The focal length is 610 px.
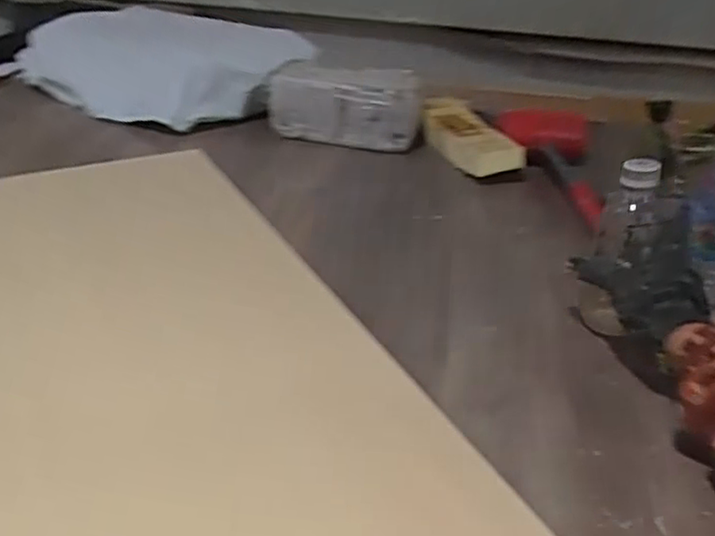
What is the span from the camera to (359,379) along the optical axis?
1.905ft

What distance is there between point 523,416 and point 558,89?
0.967 meters

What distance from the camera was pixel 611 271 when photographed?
568 mm

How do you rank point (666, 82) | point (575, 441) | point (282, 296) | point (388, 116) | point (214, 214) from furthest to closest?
point (666, 82), point (388, 116), point (214, 214), point (282, 296), point (575, 441)

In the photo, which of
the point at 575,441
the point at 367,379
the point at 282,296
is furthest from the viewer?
the point at 282,296

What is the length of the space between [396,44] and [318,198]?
2.151 feet

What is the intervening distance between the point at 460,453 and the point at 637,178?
0.284 metres

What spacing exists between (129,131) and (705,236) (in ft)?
2.667

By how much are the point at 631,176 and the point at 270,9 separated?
0.966 meters

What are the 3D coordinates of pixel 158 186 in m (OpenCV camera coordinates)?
(-0.262, -0.107, 0.795)

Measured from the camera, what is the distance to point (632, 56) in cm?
131.5

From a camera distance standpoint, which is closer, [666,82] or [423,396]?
[423,396]

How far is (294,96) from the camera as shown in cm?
96.6

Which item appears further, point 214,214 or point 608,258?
point 214,214

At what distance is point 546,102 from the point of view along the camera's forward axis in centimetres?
132.3

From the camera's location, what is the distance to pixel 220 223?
75.2cm

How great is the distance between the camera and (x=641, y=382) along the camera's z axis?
0.574m

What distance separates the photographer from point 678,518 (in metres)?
0.449

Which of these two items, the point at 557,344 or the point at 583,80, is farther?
the point at 583,80

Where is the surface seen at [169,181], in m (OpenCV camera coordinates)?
(-0.250, -0.115, 0.806)

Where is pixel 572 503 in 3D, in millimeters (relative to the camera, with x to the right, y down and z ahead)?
(156, 172, 450)

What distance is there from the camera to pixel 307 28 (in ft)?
4.330

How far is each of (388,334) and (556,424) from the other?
16.5cm
